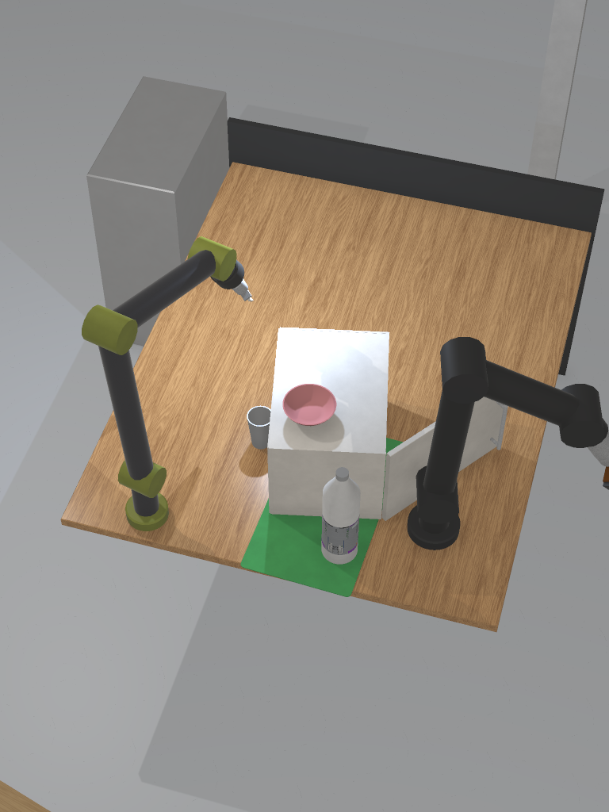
Looking through the camera, the bowl at 309,404 is about 354 centimeters away.
The scene depth at the bottle at 340,518 is 343 centimeters.
The actual distance between the cup at 259,426 and the bottle at 340,518 is close to 41 centimeters.
From the viewpoint of this photo, the cup at 259,426 is 371 centimeters away.
The camera's distance to pixel 296,514 comes out to 366 centimeters.
In the real scene, pixel 296,514 and the bowl at 309,404 are separated by 30 centimeters, point to point.
